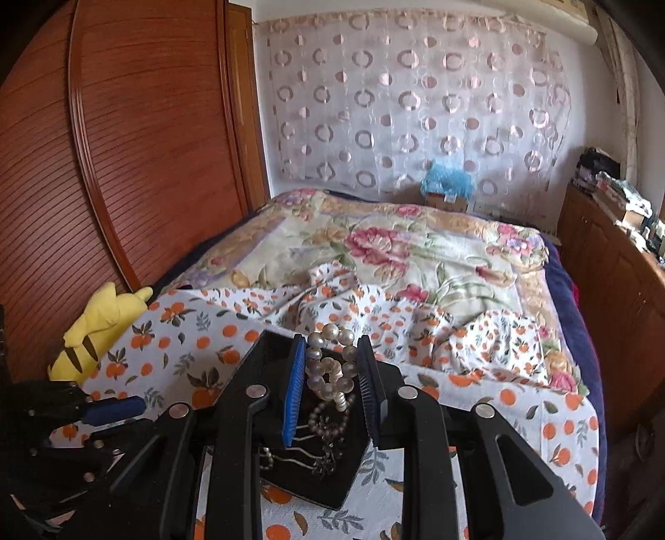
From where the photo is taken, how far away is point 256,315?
63.4 cm

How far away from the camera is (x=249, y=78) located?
1504 millimetres

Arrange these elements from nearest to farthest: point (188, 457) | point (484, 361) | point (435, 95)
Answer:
point (188, 457) < point (484, 361) < point (435, 95)

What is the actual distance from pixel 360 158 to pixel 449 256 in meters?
1.251

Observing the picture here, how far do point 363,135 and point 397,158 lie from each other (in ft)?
1.021

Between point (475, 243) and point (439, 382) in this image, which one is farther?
point (475, 243)

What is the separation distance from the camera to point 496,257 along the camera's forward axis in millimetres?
887

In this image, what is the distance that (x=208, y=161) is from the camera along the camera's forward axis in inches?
36.81

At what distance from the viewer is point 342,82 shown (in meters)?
1.450

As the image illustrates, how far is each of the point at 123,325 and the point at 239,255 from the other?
49.3 cm

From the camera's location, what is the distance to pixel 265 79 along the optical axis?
1.568m

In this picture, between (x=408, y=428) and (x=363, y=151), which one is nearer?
(x=408, y=428)

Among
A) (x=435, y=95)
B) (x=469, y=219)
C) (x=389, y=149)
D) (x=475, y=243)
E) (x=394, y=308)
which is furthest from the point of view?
(x=389, y=149)

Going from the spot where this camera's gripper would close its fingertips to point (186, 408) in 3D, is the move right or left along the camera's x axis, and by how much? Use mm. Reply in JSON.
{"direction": "left", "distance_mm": 46}

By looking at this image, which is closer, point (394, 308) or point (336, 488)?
point (336, 488)

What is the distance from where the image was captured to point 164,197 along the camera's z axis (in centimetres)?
78.0

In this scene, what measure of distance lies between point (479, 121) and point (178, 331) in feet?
6.388

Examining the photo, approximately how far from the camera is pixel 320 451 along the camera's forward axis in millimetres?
184

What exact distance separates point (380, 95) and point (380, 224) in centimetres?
110.1

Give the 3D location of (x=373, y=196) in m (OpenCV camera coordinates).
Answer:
(0.334, -0.670, 1.962)

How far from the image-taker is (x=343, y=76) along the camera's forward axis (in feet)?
4.631

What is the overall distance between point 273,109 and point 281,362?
7.337 ft

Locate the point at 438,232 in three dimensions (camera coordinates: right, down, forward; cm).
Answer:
(47.4, -21.1, 104.8)

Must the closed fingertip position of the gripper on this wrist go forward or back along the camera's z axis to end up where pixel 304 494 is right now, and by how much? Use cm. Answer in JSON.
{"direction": "forward", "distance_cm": 2.4}

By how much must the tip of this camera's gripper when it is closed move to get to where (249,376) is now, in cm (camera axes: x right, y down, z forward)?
(-7.6, 5.1, 8.4)

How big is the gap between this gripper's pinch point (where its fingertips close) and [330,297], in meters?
0.562

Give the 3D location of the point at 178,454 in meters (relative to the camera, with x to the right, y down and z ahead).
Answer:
(-0.040, 0.046, 0.046)
